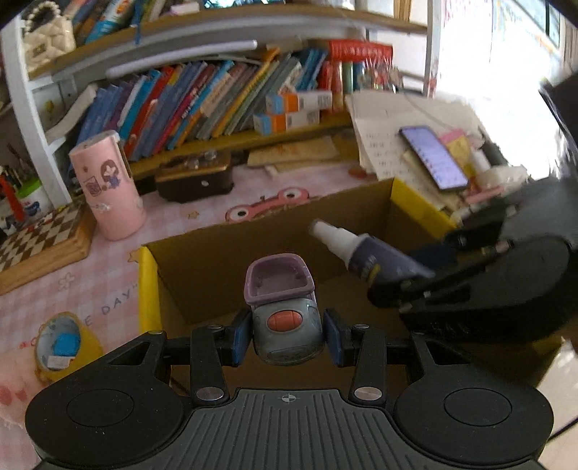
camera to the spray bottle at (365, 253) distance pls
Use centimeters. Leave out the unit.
18.9
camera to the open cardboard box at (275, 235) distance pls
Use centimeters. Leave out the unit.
23.4
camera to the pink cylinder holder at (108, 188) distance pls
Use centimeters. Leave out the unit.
32.1
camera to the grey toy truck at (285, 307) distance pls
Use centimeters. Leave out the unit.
12.8
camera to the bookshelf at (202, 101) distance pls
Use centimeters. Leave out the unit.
49.3
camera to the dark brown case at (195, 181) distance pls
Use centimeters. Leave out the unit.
41.6
